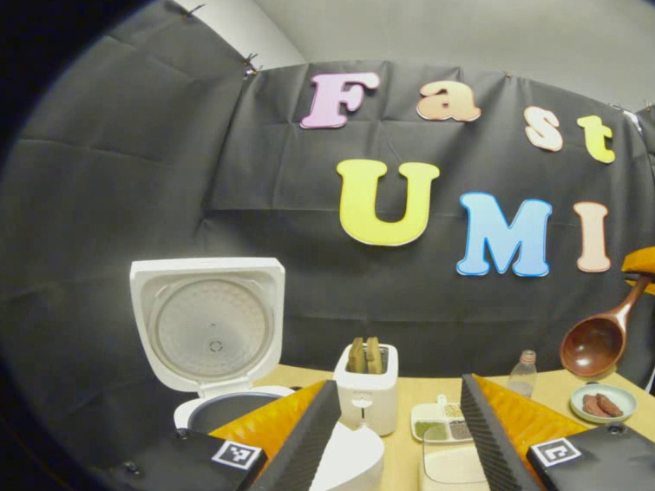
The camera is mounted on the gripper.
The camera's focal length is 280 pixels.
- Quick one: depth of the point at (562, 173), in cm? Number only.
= 77.0
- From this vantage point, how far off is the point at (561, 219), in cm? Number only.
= 77.0
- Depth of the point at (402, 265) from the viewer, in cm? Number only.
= 91.1
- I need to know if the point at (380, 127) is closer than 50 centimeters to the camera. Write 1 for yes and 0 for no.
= 0
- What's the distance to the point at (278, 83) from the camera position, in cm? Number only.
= 108.6
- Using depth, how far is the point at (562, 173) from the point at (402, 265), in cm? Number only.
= 79.5
